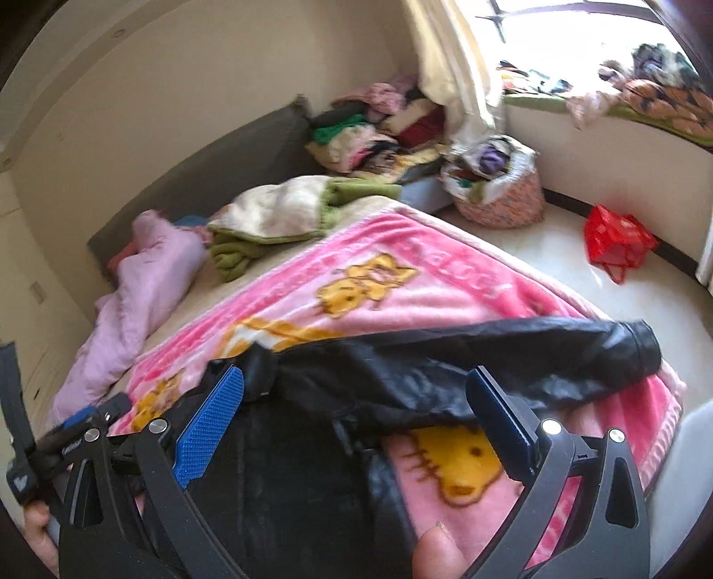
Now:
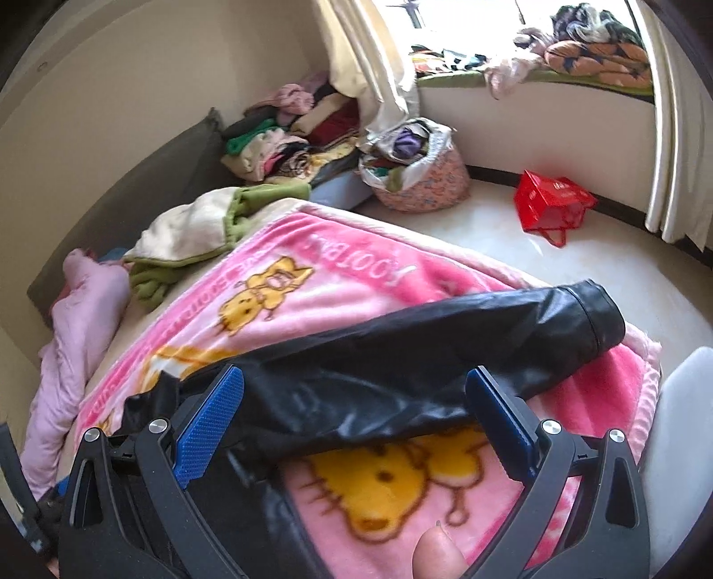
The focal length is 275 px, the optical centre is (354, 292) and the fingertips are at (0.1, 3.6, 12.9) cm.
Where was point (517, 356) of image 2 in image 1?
[585, 370]
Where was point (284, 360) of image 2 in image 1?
[398, 347]
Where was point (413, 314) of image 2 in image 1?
[512, 325]
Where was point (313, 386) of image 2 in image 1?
[425, 372]
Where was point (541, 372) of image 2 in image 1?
[599, 385]
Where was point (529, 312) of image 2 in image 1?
[597, 338]
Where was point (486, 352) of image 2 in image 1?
[564, 363]
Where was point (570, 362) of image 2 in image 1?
[621, 381]
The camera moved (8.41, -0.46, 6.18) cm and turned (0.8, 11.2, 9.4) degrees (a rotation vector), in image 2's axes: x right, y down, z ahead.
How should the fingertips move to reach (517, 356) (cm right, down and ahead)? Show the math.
Same point in image 1: (585, 370)
Lens distortion: too large to triangulate
Depth by eye ≈ 20.7 cm
Right of the camera ≈ 14.4 cm
Down from the camera ≈ 5.6 cm
From the fingertips = (right, down, depth) - fingertips = (14.4, 5.6, 20.7) - (0.1, 3.6, 12.9) = (14.3, 2.0, 7.8) cm
Would the fingertips close on that exact spot? no
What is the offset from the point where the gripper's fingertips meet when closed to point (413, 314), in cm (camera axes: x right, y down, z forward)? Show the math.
Same point in image 1: (512, 325)
Lens distortion: too large to triangulate
Depth by eye ≈ 27.6 cm
Right of the camera ≈ 6.1 cm
Down from the camera ≈ 2.3 cm
From the fingertips = (right, down, depth) - fingertips = (6.1, 2.3, 27.6) - (0.1, 3.6, 12.9) = (6.0, -1.3, 14.7) cm
Would the fingertips close on that exact spot? no
